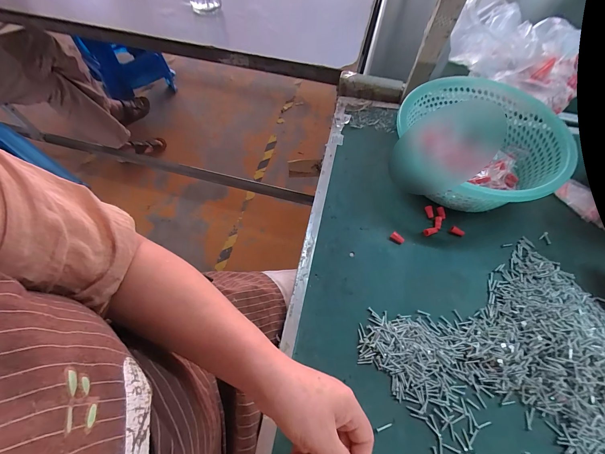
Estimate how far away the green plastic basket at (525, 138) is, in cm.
50.7
